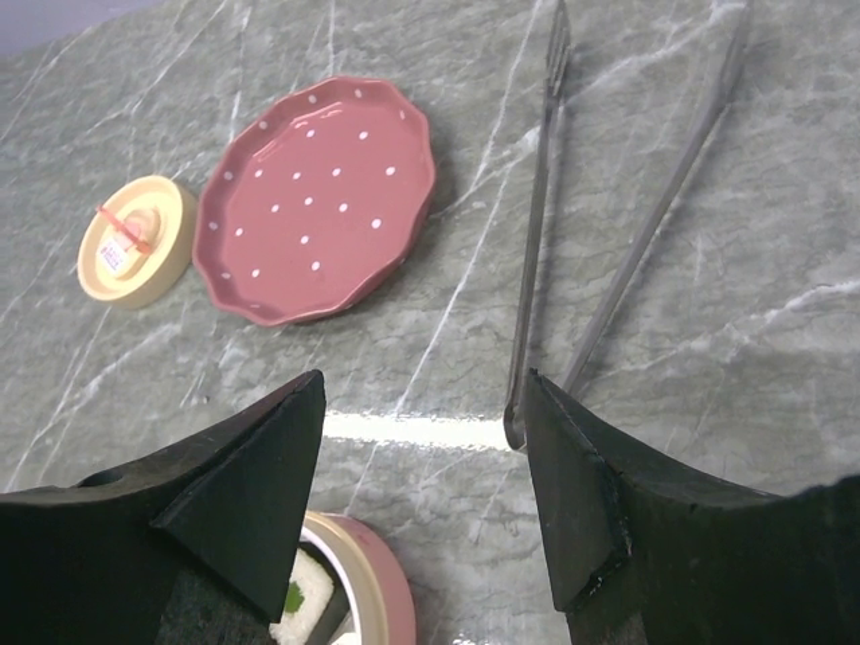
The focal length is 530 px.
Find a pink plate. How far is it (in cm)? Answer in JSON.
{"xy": [317, 200], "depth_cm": 37.8}
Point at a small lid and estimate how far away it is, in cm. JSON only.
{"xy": [135, 247], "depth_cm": 42.6}
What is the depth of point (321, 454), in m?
0.320
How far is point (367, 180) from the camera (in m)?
0.368
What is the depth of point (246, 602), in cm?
9.2
